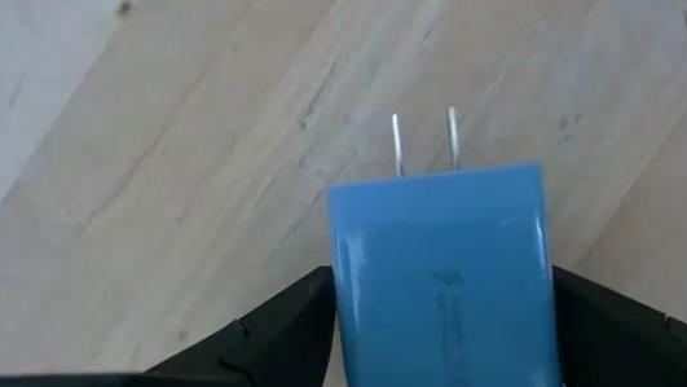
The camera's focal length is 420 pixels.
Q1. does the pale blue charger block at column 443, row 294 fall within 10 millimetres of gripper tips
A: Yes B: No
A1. B

